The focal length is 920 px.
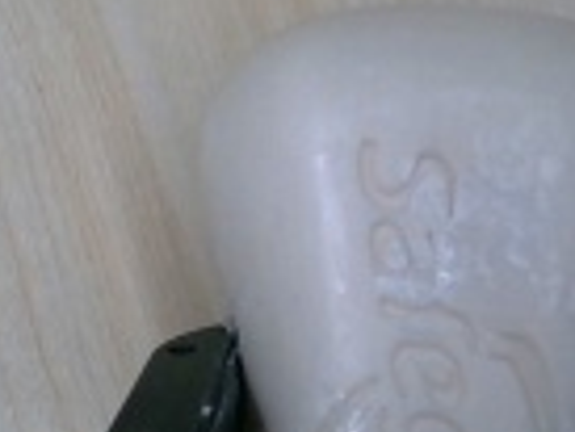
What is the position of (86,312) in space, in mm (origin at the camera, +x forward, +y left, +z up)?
(127, 28, -14)

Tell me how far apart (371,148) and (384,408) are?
21 mm

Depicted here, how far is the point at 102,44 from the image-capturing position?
135 millimetres

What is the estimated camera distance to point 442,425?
2.73 inches

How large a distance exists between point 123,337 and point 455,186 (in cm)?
6.7

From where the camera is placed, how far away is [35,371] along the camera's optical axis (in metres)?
0.13

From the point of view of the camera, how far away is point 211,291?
0.13 m

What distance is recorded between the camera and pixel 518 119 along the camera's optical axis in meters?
0.07

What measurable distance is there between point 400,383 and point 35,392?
0.07 metres

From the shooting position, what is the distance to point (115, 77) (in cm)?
13.4

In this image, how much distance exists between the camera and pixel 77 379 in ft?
0.41

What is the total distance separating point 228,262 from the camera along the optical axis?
8.2 cm

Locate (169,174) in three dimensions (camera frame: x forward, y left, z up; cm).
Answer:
(13.0, 1.6, 0.5)

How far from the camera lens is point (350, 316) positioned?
0.07 m

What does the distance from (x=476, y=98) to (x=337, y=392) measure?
0.03 metres

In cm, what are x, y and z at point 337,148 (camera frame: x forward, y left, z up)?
(7.6, -0.4, 0.5)
